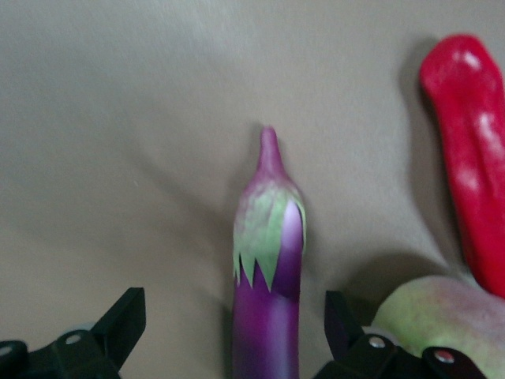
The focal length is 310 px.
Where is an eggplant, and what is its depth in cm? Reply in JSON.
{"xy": [268, 299], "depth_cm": 14.5}
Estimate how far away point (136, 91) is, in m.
0.169
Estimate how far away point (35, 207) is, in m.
0.188
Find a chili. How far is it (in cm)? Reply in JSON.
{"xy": [469, 182], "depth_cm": 14.6}
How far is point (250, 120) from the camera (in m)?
0.166
